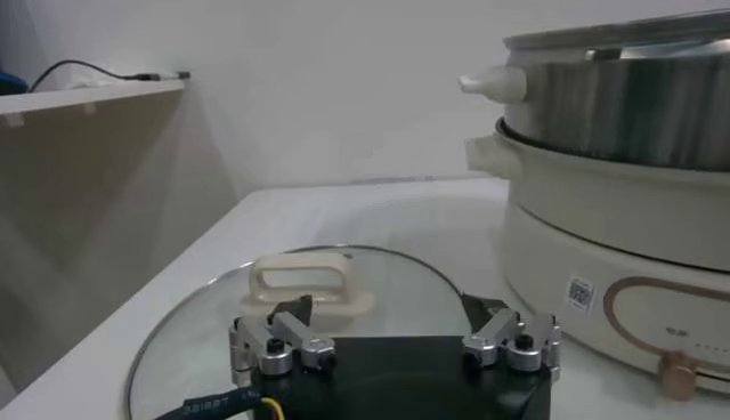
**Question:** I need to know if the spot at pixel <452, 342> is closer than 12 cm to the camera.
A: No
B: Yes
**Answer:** A

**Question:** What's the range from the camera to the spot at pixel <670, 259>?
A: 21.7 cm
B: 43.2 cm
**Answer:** A

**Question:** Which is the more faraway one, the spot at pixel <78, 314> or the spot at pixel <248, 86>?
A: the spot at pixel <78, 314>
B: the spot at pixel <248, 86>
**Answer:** A

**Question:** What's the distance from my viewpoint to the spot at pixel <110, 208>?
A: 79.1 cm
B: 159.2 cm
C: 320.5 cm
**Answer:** A

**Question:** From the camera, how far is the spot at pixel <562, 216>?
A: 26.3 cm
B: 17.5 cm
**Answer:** A

